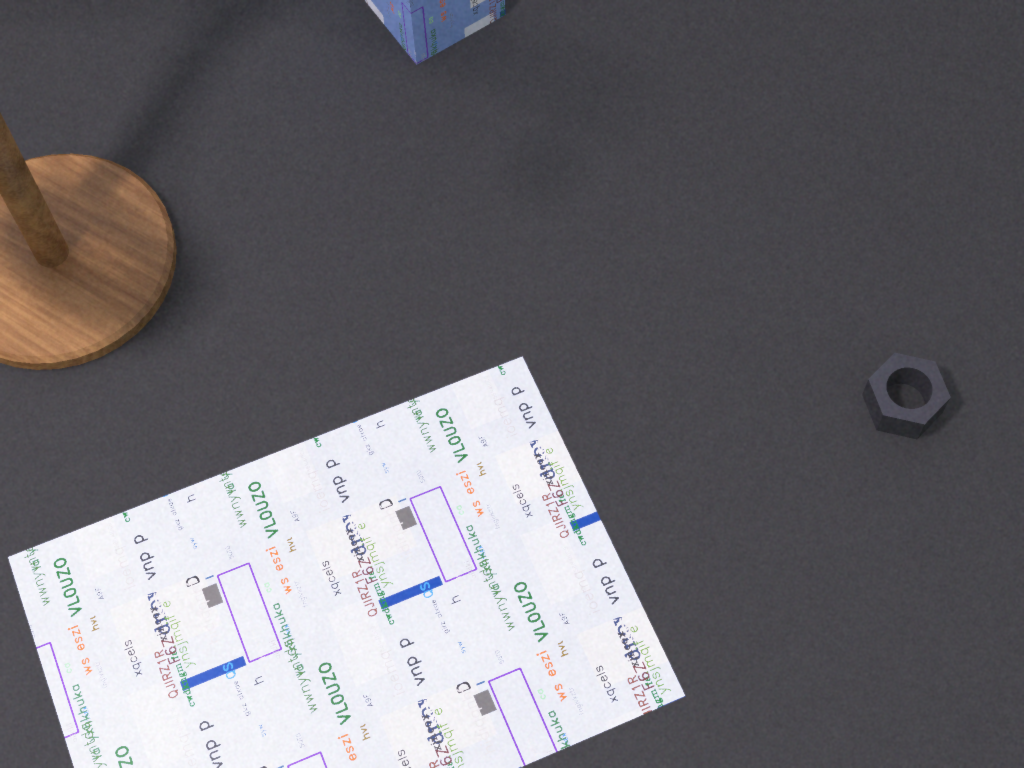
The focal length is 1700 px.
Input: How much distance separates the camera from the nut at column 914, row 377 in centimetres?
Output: about 92.6 centimeters
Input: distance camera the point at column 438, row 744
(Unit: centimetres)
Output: about 85.5 centimeters
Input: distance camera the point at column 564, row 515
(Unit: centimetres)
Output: about 90.6 centimeters
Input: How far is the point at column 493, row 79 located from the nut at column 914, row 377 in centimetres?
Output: about 31.0 centimeters
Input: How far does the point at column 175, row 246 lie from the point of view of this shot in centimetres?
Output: about 97.5 centimeters
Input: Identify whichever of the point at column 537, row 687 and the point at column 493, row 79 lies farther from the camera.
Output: the point at column 493, row 79
